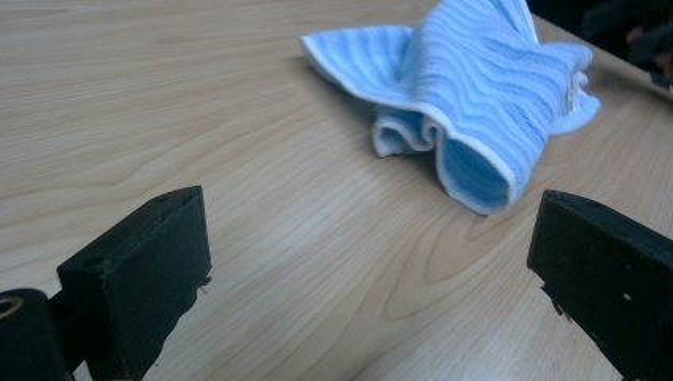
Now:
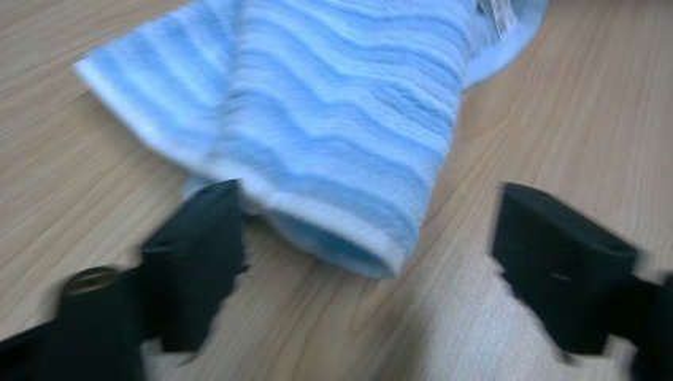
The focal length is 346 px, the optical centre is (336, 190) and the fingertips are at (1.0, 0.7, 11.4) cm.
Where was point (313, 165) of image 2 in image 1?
[473, 126]
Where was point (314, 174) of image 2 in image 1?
[475, 129]
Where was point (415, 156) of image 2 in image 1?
[525, 147]
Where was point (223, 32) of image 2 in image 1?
[388, 50]
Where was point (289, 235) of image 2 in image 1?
[436, 170]
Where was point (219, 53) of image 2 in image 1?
[384, 62]
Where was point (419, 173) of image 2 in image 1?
[529, 156]
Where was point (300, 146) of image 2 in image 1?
[465, 115]
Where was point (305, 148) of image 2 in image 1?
[467, 117]
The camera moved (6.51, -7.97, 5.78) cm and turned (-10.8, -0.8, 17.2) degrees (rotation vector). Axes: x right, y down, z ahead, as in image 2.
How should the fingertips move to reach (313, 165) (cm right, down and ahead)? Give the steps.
Same point in image 1: (473, 126)
Lens distortion: small
With the camera's turn undone = (473, 126) rotated by (10.8, 0.8, -17.2) degrees = (451, 13)
Parallax in y = 13 - 165 = -152 px
Pixels from centre = 13 - 190 = -177 px
Depth = (focal length × move down - pixels from centre × move ahead) / parallax = (346 × (-7.97) - (-177) × 5.78) / (-152) = (-2757.62 - (-1023.06)) / (-152) = -1734.56 / (-152) = 11.4 cm
Right of the camera = (x - centre x) × depth / focal length = (313 - 336) × 11.4 / 346 = -0.8 cm
Down from the camera = (y - centre y) × depth / focal length = (165 - 190) × 11.4 / 346 = -0.8 cm
Offset = (right, down, depth) - fingertips = (-0.8, -0.8, 11.4) - (1.0, 0.7, 11.4) = (-1.8, -1.5, 0.0) cm
Between the fingers? maybe
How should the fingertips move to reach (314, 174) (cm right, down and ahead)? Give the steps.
Same point in image 1: (475, 129)
Lens distortion: small
With the camera's turn undone = (475, 129) rotated by (10.8, 0.8, -17.2) degrees = (454, 16)
Parallax in y = 16 - 174 = -158 px
Pixels from centre = 16 - 190 = -174 px
Depth = (focal length × move down - pixels from centre × move ahead) / parallax = (346 × (-7.97) - (-174) × 5.78) / (-158) = (-2757.62 - (-1005.72)) / (-158) = -1751.9 / (-158) = 11.1 cm
Right of the camera = (x - centre x) × depth / focal length = (314 - 336) × 11.1 / 346 = -0.7 cm
Down from the camera = (y - centre y) × depth / focal length = (174 - 190) × 11.1 / 346 = -0.5 cm
Offset = (right, down, depth) - fingertips = (-0.7, -0.5, 11.1) - (1.0, 0.7, 11.4) = (-1.7, -1.2, -0.3) cm
Between the fingers? maybe
